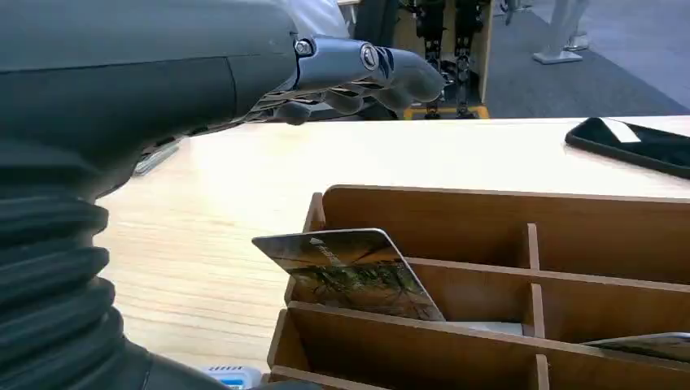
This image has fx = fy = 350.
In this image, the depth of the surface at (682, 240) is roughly 144 millimeters.
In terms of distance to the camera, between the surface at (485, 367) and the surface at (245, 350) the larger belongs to the surface at (245, 350).
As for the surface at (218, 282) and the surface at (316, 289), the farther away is the surface at (218, 282).
